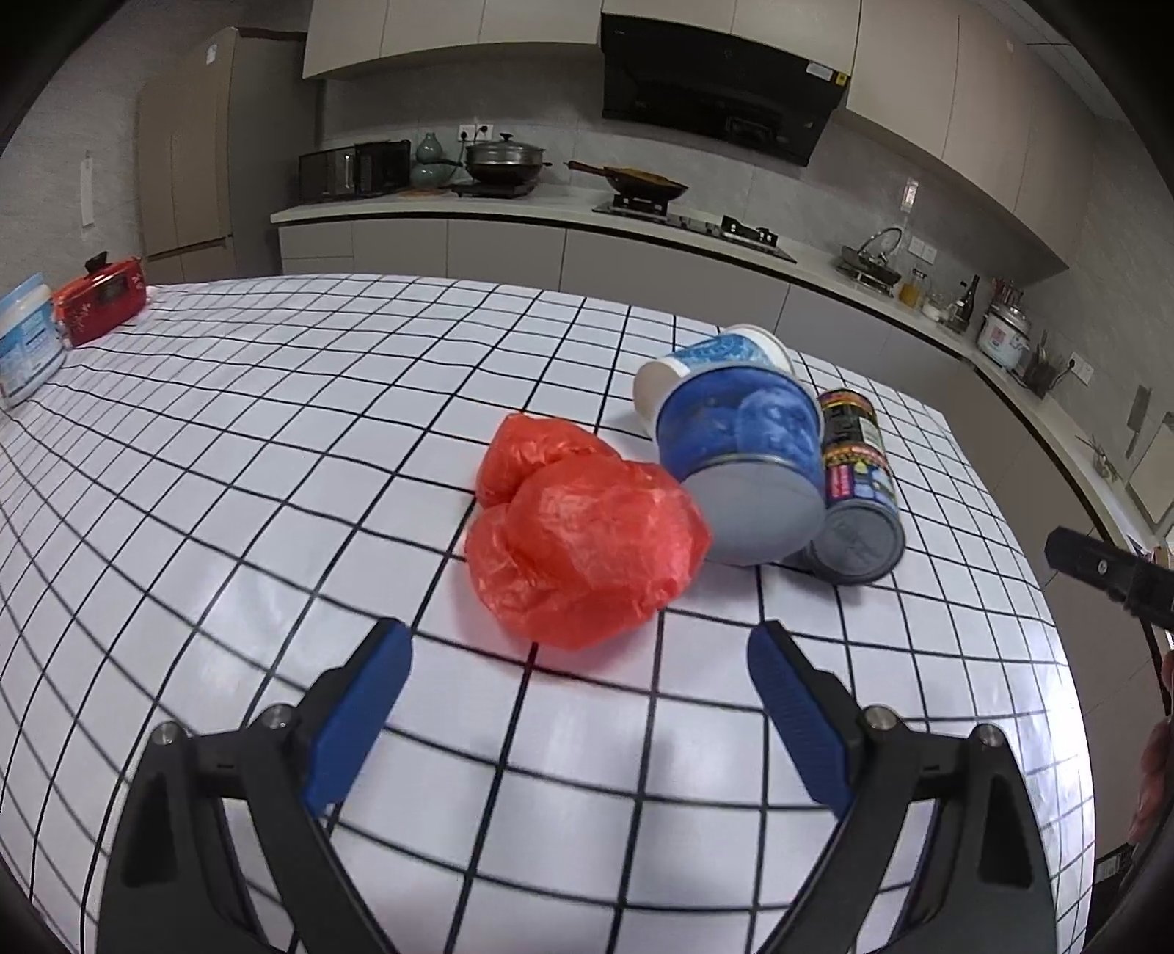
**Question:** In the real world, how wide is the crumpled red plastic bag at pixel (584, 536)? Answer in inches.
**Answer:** Roughly 3.0 inches.

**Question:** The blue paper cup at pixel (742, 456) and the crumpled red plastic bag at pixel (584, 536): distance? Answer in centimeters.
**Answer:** Roughly 6.2 centimeters.

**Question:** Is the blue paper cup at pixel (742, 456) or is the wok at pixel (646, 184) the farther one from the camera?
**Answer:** The wok.

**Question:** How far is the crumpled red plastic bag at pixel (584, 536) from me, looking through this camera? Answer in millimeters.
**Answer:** Roughly 139 millimeters.

